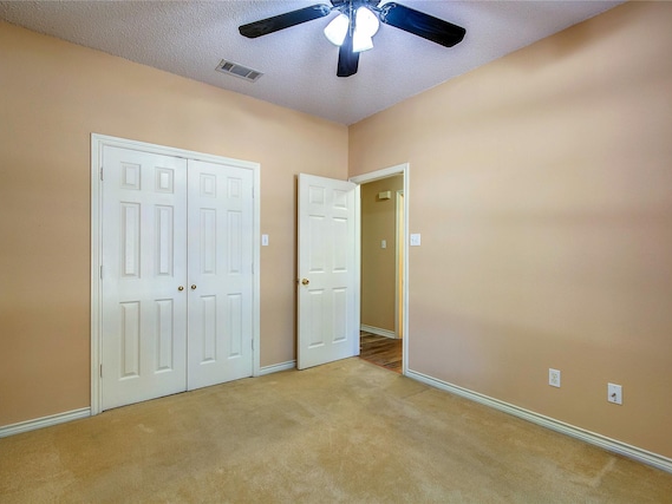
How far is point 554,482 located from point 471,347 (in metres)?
1.11

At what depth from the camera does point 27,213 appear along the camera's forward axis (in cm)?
227

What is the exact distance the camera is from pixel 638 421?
6.77ft

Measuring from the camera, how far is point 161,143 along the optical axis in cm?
282

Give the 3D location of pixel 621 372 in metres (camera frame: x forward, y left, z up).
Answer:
(2.13, -1.72, -0.73)

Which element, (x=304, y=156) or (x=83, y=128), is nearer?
(x=83, y=128)

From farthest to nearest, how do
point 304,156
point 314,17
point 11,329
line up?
point 304,156 > point 11,329 > point 314,17

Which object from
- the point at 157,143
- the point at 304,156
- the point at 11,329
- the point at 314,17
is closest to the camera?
the point at 314,17

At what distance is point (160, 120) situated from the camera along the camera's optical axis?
282cm

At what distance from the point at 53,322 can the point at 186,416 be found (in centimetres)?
113

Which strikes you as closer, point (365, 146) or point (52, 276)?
point (52, 276)

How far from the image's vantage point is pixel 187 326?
2945 mm

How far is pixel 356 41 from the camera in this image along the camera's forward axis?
2044mm

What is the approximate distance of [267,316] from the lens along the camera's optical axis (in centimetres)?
344

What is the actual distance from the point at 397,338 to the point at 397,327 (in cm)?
15

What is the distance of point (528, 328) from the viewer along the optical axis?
254cm

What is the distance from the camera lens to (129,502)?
1.65 metres

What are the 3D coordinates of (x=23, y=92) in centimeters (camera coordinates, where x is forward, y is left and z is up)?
(227, 210, 107)

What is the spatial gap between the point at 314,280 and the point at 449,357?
1.49 metres

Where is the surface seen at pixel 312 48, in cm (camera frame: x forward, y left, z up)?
(254, 18, 149)

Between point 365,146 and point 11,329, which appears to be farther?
point 365,146

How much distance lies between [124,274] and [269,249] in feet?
4.21

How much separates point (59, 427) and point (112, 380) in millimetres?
399
